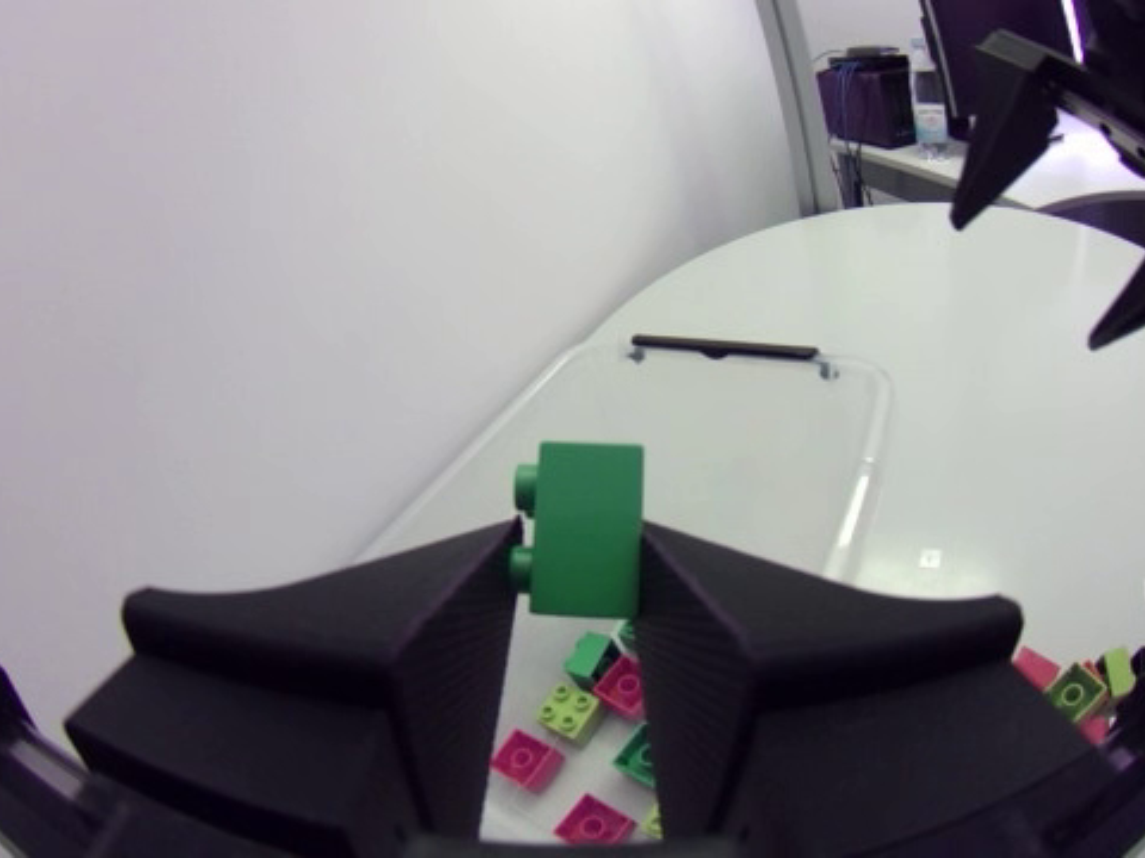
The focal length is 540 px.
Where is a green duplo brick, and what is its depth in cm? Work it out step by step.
Location: (590, 525)
Edges: (571, 615), (582, 441)
Size in the image = √((582 - 571)² + (615 - 441)²) = 174 px
True size ≈ 3.1 cm
Depth = focal length · true size / size in the image = 540 · 3.1 / 174 = 9.6 cm
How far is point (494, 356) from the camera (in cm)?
62.2
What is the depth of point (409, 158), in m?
0.501
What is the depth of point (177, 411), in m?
0.352
